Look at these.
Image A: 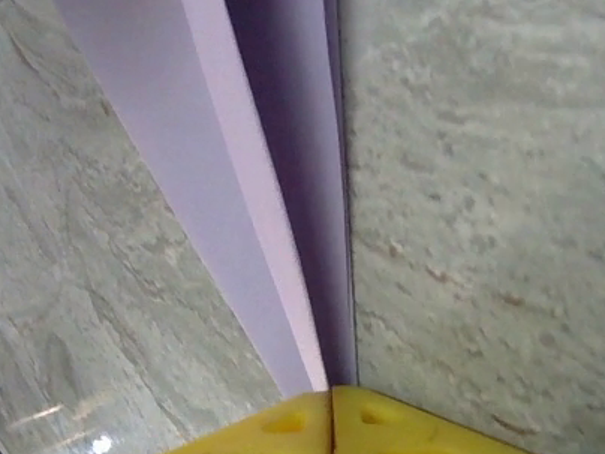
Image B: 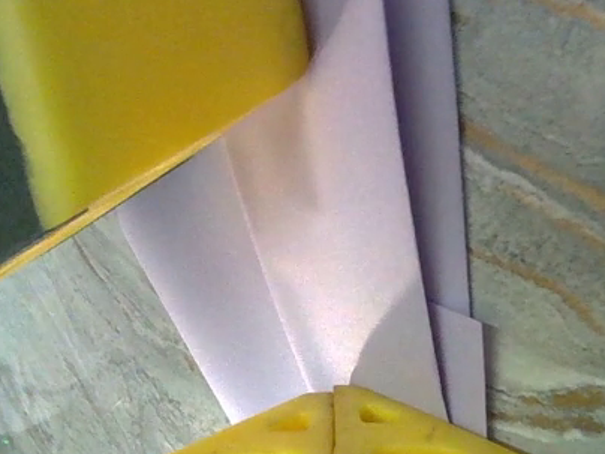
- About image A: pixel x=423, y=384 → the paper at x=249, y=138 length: 5 centimeters
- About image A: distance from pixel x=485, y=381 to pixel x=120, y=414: 13 centimeters
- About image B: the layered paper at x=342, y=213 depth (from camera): 9 centimeters
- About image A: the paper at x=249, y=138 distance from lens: 10 centimeters
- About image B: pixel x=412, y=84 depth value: 7 centimeters
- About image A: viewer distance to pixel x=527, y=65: 6 centimeters
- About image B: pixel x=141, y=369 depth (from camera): 16 centimeters
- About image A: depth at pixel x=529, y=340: 7 centimeters
